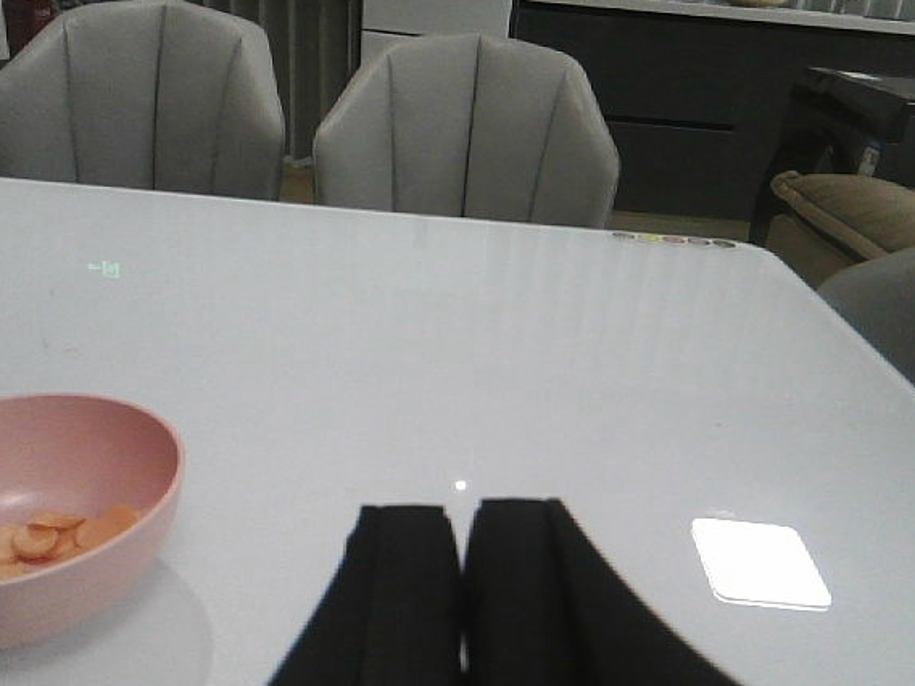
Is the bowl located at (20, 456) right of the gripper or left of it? left
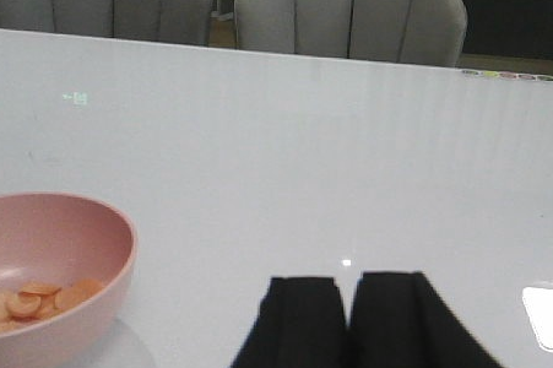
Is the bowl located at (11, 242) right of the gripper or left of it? left
